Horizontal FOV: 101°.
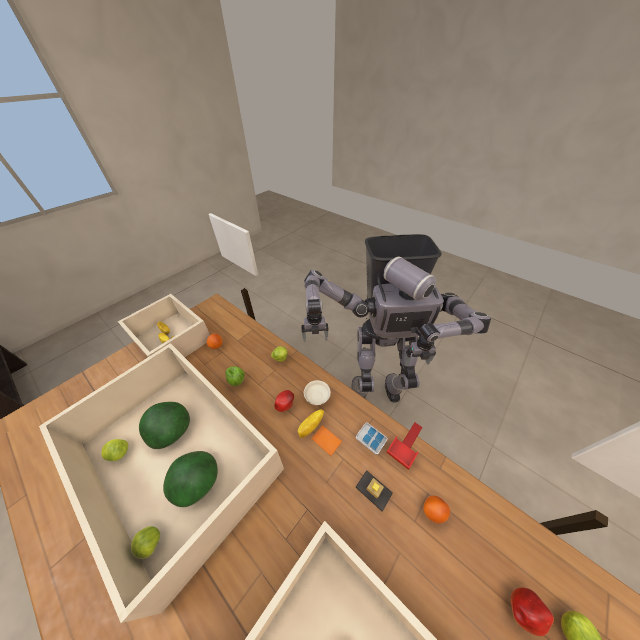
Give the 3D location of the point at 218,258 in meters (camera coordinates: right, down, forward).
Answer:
(-1.465, -0.888, 3.772)

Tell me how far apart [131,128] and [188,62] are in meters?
0.890

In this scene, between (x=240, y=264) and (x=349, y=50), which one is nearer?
(x=240, y=264)

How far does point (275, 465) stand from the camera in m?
1.121

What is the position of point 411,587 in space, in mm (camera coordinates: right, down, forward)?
(337, 984, 961)

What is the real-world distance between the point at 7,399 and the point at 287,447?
2.055m

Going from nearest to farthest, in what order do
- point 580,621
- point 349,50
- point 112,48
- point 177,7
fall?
point 580,621, point 112,48, point 177,7, point 349,50

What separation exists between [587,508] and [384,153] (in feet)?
16.864

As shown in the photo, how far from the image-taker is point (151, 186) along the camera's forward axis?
2.857 meters

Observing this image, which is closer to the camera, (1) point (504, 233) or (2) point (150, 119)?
(2) point (150, 119)

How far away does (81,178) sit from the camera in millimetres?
2405

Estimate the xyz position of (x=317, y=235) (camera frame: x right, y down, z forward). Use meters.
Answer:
(-0.040, -1.360, 4.206)

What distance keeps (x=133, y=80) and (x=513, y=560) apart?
4.182 meters

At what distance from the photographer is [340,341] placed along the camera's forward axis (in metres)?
2.675

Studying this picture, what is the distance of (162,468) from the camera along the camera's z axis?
1227mm

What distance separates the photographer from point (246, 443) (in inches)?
51.22

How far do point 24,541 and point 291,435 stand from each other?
1.136 m

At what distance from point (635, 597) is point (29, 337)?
4.508 meters

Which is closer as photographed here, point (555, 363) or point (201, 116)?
point (555, 363)

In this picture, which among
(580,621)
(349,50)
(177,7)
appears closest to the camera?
(580,621)

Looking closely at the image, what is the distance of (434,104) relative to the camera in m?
3.799

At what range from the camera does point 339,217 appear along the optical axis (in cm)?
464.7

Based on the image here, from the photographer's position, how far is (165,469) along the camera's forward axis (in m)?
1.224
